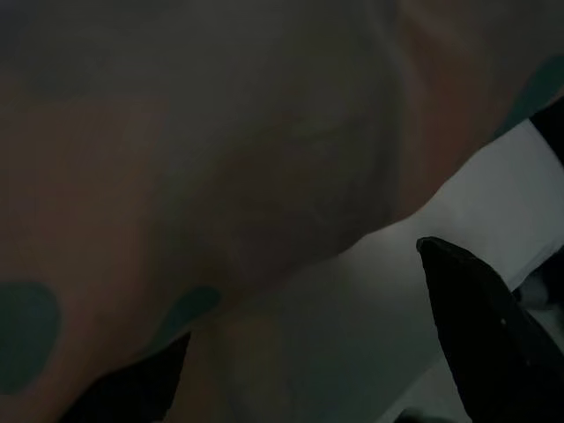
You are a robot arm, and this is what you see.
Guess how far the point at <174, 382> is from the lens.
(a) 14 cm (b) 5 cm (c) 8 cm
(c)

